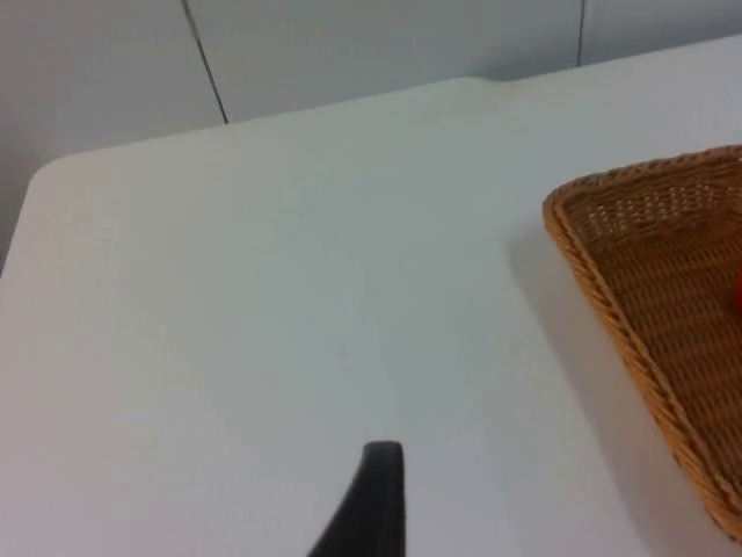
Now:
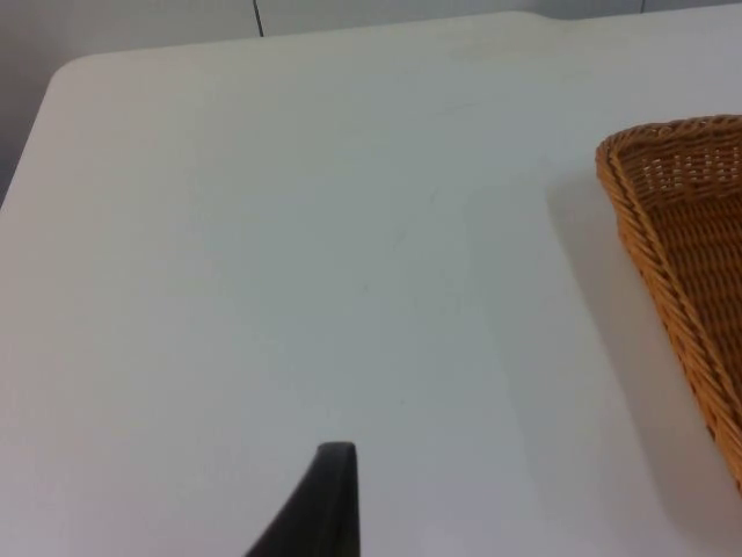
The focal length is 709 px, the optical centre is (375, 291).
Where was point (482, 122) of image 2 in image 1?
[439, 184]
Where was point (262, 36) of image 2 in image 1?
[226, 123]
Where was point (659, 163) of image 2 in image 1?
[602, 209]
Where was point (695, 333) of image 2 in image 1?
[647, 368]
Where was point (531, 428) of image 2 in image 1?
[509, 473]
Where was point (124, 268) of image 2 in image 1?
[111, 358]
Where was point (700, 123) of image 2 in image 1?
[636, 169]
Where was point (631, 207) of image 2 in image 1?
[578, 254]
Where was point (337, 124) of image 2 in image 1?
[304, 199]
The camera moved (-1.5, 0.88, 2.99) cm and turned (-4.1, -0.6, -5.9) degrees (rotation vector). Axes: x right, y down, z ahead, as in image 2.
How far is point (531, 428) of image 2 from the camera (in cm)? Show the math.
Match in image 1: (509, 473)
Lens distortion: small
Corrected for the turn = (509, 473) rotated by (4.1, 0.6, 5.9) degrees = (498, 433)
Parallax in x = 498 - 531 = -33 px
Pixels from centre = 498 - 375 = 123 px
Depth = (focal length * move right - pixels from centre * move ahead) / parallax = (709 * (-1.5) - 123 * 2.99) / (-33) = (-1063.5 - 367.77) / (-33) = -1431.27 / (-33) = 43.4 cm
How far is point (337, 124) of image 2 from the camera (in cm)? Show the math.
Match in image 1: (304, 199)
Lens distortion: small
Corrected for the turn = (304, 199) rotated by (4.1, 0.6, 5.9) degrees = (323, 140)
Parallax in y = 140 - 124 = 16 px
Pixels from centre = 140 - 291 = -151 px
Depth = (focal length * move down - pixels from centre * move ahead) / parallax = (709 * 0.88 - (-151) * 2.99) / 16 = (623.92 - (-451.49)) / 16 = 1075.41 / 16 = 67.2 cm
